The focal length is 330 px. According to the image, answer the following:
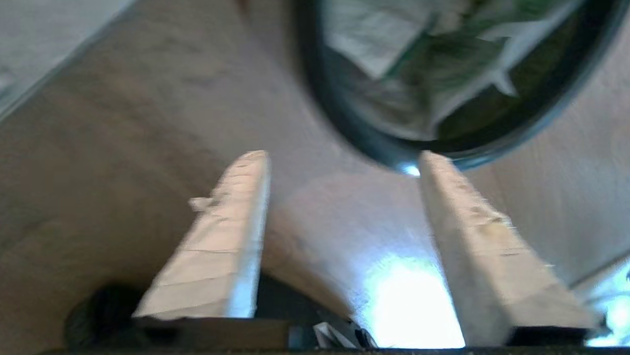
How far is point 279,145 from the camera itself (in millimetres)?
557

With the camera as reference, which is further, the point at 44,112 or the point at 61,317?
the point at 61,317

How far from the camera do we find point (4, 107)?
1.411 ft

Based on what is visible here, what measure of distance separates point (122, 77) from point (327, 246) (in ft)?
1.54

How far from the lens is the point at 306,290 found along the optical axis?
732 millimetres

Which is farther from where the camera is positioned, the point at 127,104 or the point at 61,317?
the point at 61,317

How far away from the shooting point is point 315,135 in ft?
1.85

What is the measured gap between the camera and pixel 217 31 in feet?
1.49

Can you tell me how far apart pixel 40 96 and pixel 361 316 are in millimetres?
766

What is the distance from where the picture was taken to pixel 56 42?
41.1 cm

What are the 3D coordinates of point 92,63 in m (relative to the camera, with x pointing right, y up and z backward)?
(-0.291, 0.150, -0.432)

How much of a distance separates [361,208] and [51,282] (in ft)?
1.86

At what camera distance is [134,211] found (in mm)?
541

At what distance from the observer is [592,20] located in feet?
0.69

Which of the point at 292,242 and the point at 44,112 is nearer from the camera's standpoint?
the point at 44,112

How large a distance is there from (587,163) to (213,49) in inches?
29.81

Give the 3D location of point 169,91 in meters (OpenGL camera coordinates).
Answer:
(-0.208, 0.122, -0.472)
